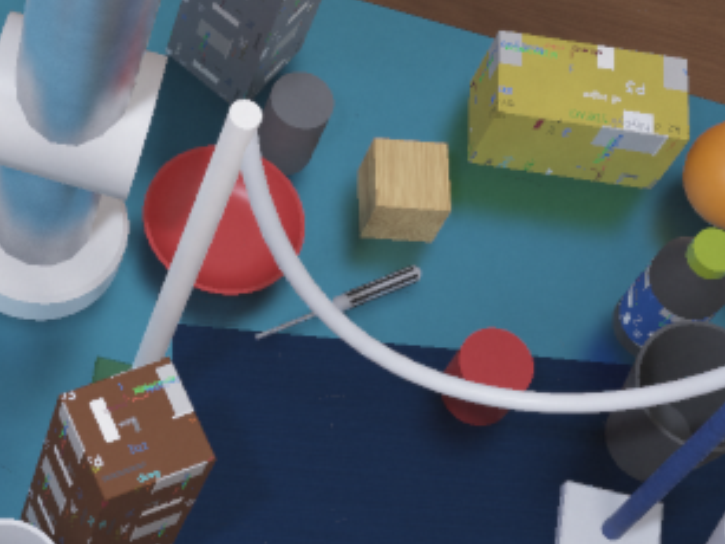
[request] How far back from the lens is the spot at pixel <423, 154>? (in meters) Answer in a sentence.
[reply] Judging by eye, the spot at pixel <423, 154> is 1.57 m from the camera.
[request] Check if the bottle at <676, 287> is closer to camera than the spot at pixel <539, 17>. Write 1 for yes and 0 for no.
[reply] 1
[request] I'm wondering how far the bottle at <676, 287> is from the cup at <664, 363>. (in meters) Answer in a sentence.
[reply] The distance from the cup at <664, 363> to the bottle at <676, 287> is 0.06 m.
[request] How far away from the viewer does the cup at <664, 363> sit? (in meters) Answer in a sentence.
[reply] Measured from the camera, the cup at <664, 363> is 1.55 m away.
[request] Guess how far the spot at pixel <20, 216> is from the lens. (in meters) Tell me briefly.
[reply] The spot at pixel <20, 216> sits 1.43 m from the camera.
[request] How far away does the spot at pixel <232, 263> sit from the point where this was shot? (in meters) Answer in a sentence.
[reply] The distance from the camera to the spot at pixel <232, 263> is 1.56 m.
